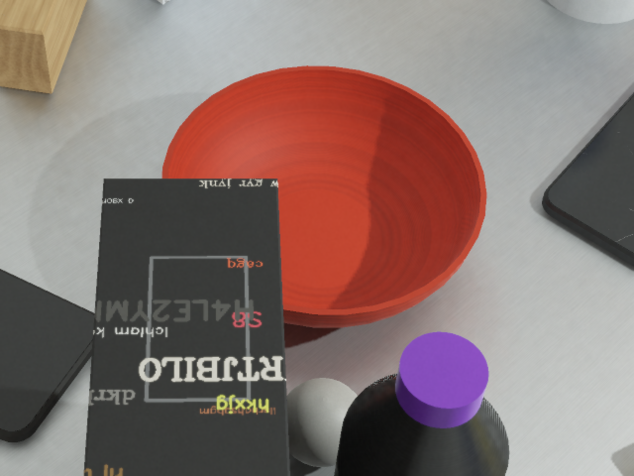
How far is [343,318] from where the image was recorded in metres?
0.58

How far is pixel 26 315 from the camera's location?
0.62 m

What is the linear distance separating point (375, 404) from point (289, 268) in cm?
20.4

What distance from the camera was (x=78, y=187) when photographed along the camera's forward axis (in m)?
0.68

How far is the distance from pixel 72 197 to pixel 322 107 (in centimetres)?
14.1

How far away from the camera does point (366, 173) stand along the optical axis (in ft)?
2.25

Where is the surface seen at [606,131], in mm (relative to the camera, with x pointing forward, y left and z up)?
(716, -162, 60)

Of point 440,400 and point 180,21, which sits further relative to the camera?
point 180,21

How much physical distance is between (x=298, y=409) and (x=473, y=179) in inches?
6.17

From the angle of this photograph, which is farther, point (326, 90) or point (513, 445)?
point (326, 90)

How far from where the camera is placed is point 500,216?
0.68 meters

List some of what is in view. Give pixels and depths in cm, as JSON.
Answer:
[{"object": "bowl", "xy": [345, 185], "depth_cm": 68.5}]

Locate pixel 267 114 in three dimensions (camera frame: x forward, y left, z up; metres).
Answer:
(0.681, 0.026, 0.066)

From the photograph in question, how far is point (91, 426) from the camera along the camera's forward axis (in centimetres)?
39.5

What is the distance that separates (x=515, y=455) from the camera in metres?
0.60

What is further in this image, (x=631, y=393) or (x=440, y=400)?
(x=631, y=393)

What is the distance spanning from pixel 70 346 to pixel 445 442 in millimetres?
236

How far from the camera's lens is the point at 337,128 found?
689 mm
